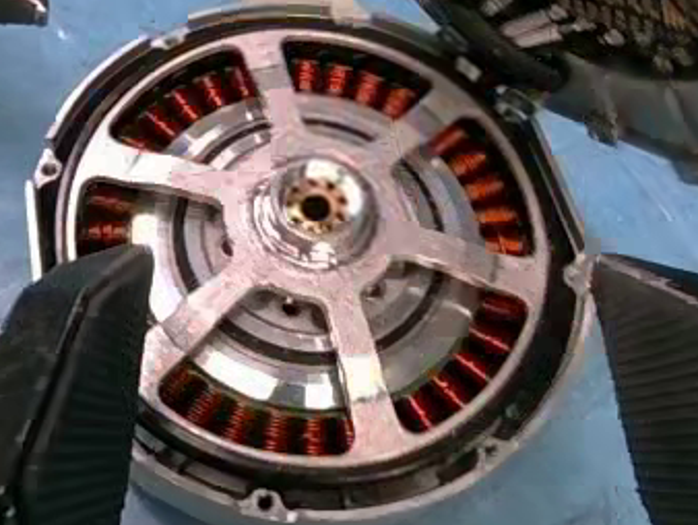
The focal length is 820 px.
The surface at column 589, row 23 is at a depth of 12.6 centimetres.
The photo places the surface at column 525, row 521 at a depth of 15.9 centimetres.
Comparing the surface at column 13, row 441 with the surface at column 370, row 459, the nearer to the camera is the surface at column 13, row 441.
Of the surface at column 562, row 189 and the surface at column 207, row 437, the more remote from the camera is the surface at column 562, row 189.
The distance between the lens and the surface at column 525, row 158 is 14.7 centimetres.
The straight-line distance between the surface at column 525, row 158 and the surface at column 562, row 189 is 0.8 centimetres.
